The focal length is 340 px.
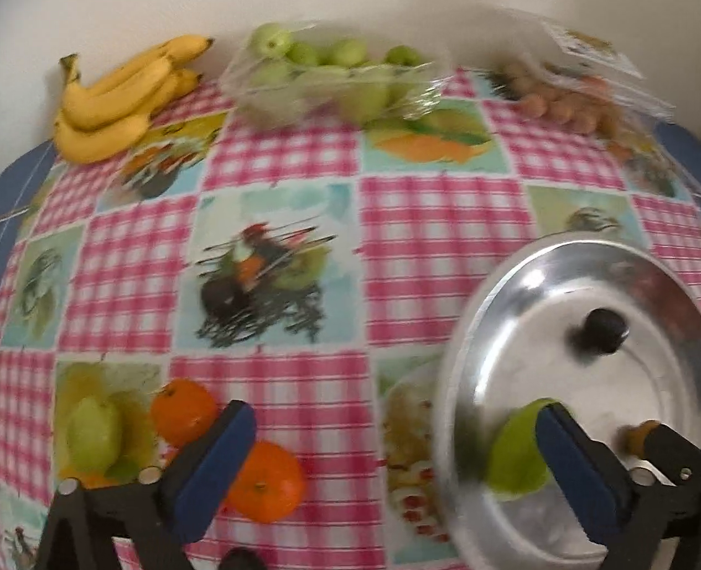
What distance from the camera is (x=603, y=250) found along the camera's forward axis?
170 mm

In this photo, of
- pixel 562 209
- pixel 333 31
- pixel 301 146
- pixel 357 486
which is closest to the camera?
pixel 357 486

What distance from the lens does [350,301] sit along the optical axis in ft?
0.635

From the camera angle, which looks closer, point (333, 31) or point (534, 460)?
point (534, 460)

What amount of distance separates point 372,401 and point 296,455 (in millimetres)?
49

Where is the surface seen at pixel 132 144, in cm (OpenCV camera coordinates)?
(-23.3, -14.8, 28.2)

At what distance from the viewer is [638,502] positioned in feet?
0.145

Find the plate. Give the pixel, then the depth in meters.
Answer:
[680,324], 0.154 meters

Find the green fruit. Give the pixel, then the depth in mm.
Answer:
(517, 454), 125 mm

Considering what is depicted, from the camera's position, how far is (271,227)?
0.719 feet

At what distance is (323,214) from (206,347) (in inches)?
4.41

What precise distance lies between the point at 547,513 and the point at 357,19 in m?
0.444

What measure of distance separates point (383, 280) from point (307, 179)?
0.095 m

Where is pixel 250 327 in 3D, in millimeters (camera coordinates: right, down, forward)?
(-58, 24, 190)

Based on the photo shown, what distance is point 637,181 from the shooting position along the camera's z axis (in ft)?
0.752

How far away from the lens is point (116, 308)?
20.1 cm

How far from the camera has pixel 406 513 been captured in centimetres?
14.0

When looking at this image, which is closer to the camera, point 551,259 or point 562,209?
point 551,259

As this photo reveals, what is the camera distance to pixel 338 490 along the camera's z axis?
0.148 metres
